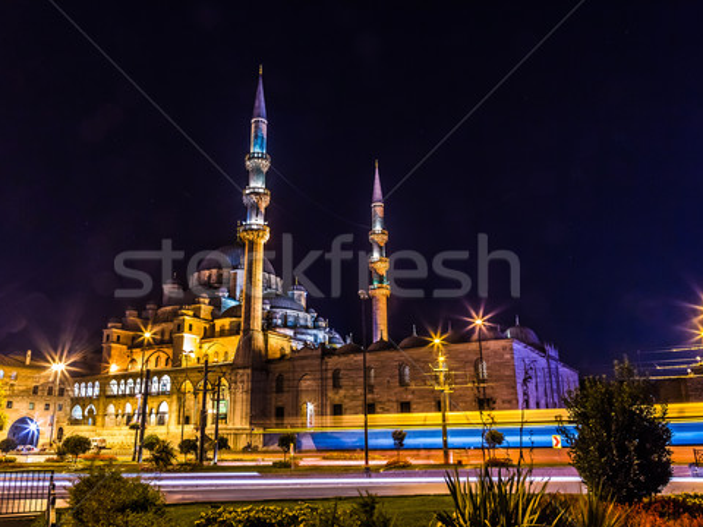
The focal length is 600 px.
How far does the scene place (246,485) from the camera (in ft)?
54.4

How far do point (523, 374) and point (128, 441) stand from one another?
104 ft

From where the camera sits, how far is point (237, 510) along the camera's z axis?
26.8 ft

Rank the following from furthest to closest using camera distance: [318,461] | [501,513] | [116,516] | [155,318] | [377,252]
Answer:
[155,318] → [377,252] → [318,461] → [116,516] → [501,513]

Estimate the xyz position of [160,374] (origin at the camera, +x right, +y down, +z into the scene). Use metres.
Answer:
(-18.24, 10.57, 56.41)

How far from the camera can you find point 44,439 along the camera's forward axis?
60.5m

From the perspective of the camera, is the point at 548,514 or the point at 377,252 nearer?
the point at 548,514

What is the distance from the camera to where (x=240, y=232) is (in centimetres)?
4938

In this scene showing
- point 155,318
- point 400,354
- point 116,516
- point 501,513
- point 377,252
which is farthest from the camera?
point 155,318

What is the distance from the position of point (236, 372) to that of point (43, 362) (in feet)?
118

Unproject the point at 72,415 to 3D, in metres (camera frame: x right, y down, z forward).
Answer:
(-29.55, 16.08, 62.06)

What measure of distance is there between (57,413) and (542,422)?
1997 inches

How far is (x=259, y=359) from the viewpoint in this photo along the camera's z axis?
1968 inches

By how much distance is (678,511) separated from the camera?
31.6ft

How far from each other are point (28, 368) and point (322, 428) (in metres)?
40.2

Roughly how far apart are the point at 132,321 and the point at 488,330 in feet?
137

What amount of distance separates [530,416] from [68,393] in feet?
162

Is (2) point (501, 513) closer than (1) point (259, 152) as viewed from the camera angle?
Yes

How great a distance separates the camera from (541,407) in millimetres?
47644

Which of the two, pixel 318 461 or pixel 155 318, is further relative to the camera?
pixel 155 318

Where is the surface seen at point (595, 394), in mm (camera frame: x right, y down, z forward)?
(4238, 2290, 10751)

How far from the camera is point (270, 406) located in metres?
50.1

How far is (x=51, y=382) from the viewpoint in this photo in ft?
214
